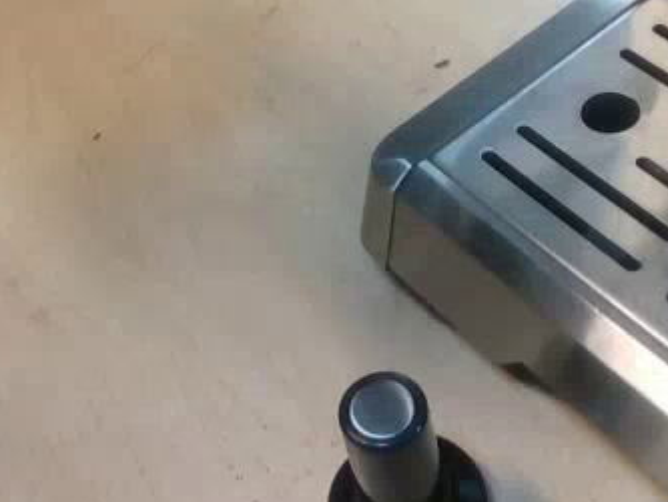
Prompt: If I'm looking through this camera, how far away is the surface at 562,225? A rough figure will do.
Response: The camera is 376 mm from the surface at 562,225.

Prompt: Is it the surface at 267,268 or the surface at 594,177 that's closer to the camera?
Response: The closer one is the surface at 594,177.

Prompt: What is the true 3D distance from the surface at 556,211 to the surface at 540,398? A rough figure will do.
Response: Roughly 65 mm.

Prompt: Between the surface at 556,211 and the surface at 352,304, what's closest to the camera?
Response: The surface at 556,211, by the look of it.

